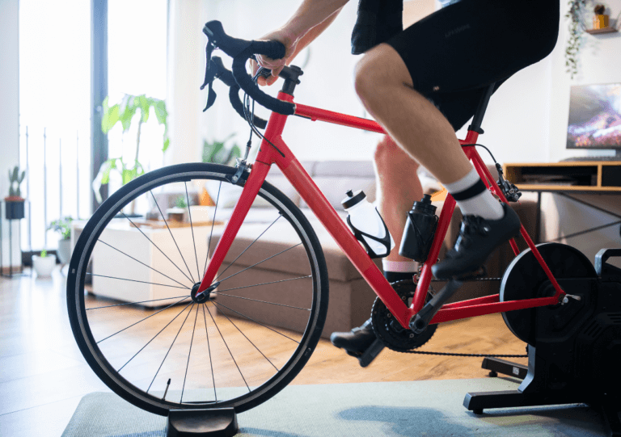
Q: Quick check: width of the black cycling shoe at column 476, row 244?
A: about 0.11 m
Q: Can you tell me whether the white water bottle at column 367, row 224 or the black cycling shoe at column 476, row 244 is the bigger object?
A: the black cycling shoe
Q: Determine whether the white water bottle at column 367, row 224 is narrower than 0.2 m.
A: yes
